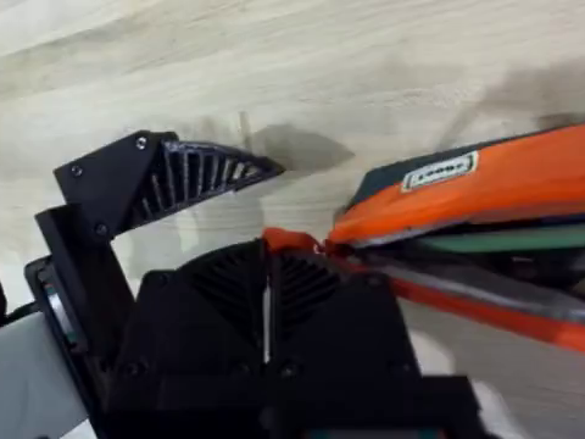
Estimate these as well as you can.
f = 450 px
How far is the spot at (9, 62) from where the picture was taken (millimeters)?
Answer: That's 447 mm.
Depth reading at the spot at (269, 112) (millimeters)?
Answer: Roughly 318 mm from the viewpoint.
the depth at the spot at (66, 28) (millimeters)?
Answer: 402 mm or so.
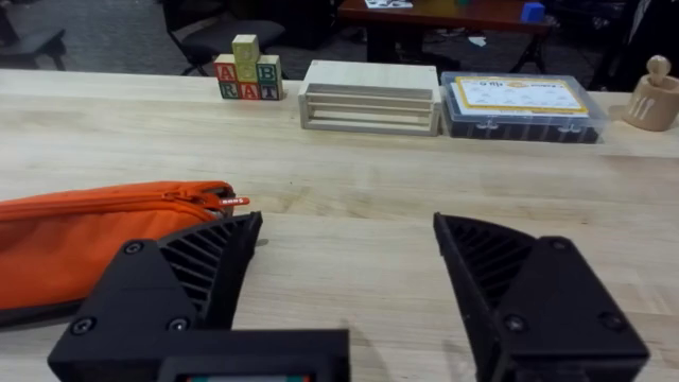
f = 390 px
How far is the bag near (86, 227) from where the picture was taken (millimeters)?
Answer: That's 292 mm.
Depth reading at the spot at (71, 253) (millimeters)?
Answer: Roughly 290 mm from the viewpoint.
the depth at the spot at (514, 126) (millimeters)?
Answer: 505 mm or so.
